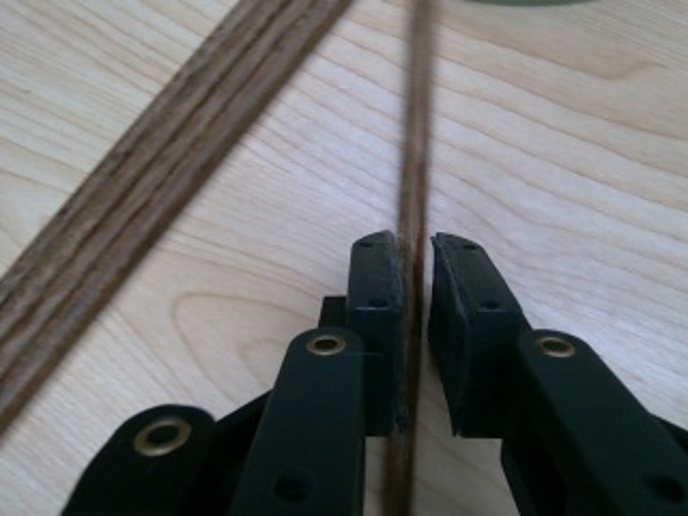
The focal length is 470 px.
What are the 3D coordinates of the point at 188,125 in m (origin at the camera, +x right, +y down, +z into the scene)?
(-0.042, -0.036, 0.130)

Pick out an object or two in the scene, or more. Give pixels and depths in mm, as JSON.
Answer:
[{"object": "dark wooden strip", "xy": [125, 205], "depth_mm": 124}]

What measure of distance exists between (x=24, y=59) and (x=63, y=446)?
0.383ft

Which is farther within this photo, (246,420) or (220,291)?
(220,291)

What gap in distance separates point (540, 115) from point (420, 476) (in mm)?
100

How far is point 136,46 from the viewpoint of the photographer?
148 mm

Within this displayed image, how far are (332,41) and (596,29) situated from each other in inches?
3.22

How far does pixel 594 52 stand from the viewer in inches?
5.33

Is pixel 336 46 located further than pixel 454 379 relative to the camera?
Yes

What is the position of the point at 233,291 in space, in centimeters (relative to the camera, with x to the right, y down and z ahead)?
(-2.7, 0.8, 11.7)

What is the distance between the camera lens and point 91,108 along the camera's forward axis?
0.462ft

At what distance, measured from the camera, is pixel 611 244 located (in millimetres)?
114

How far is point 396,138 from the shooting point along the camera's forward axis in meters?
0.129

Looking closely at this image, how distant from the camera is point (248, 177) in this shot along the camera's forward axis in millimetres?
129

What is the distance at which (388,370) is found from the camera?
0.077 m

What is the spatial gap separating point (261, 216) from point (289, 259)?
14mm

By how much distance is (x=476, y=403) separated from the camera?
0.252ft
